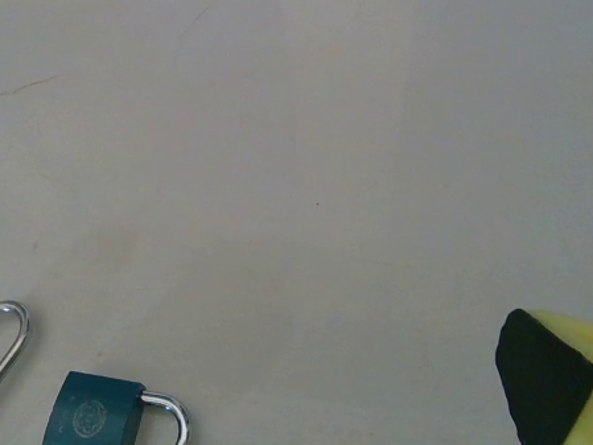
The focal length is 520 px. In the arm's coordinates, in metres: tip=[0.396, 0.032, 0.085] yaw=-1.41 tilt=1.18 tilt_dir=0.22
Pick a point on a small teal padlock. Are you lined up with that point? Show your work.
Small teal padlock: pixel (101, 423)
Going straight down, the gripper lands at: (280, 432)
Offset right in the picture ≈ -0.051 m
Offset up in the picture ≈ 0.002 m
Picture right, in the arm's axes = (cos(yaw), sin(yaw)) = (cos(-1.41), sin(-1.41)) = (0.160, -0.987)
Picture up, in the arm's axes = (-sin(yaw), cos(yaw)) = (0.987, 0.160)
Move = offset right × picture right + offset up × picture up = -0.051 × (0.160, -0.987) + 0.002 × (0.987, 0.160) = (-0.006, 0.051) m
New position = tip + move = (0.396, 0.032) + (-0.006, 0.051) = (0.390, 0.083) m
Length of the move = √((-0.006)² + 0.051²) = 0.051 m
Lined up (within 0.02 m)? 0.051 ≥ 0.02, so no
